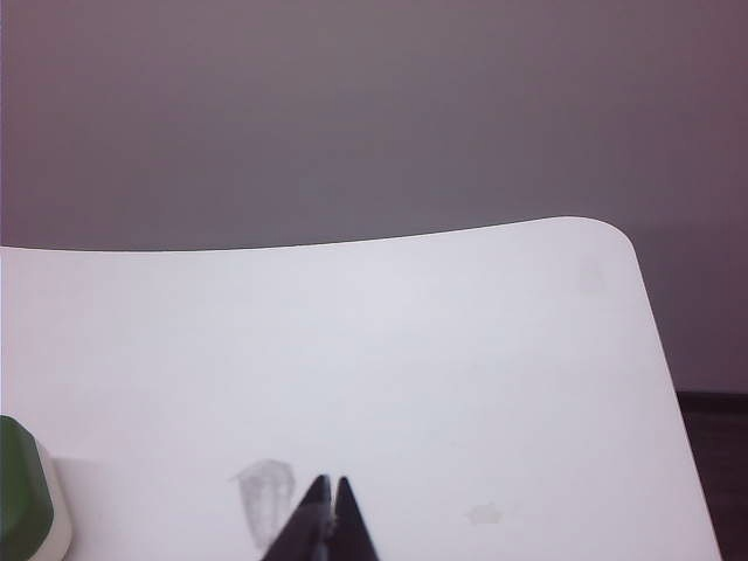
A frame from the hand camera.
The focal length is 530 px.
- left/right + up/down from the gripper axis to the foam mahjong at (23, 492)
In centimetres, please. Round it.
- 18 centimetres to the left and 16 centimetres down
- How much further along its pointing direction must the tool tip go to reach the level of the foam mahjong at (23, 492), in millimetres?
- 115 millimetres
